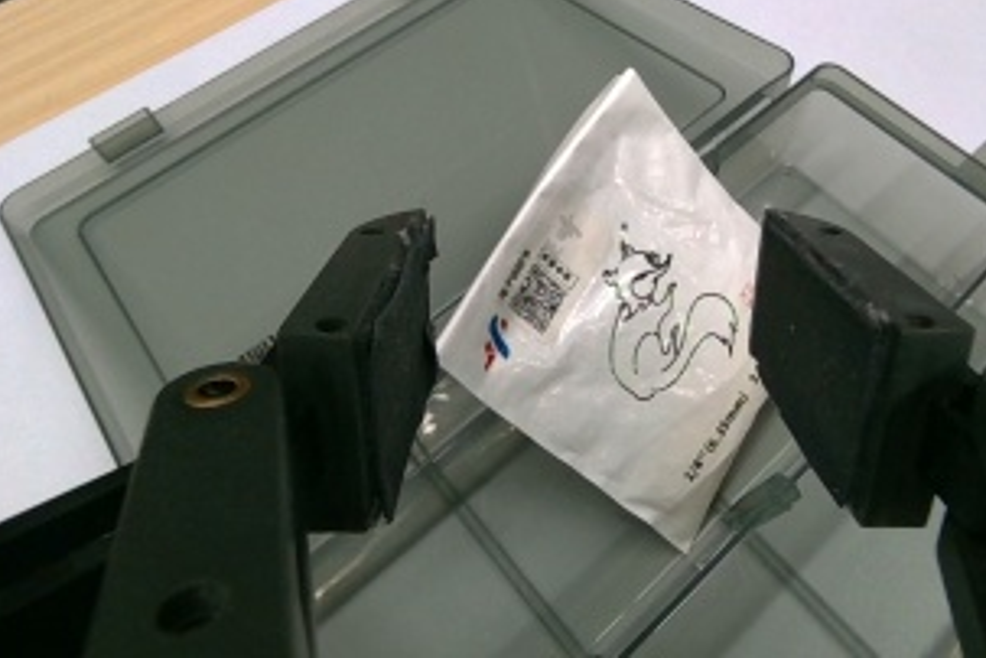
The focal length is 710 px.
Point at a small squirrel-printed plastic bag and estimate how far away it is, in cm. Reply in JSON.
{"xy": [593, 337], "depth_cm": 15.5}
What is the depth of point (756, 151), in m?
0.214
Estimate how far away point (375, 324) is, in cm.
7.9
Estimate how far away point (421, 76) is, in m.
0.236
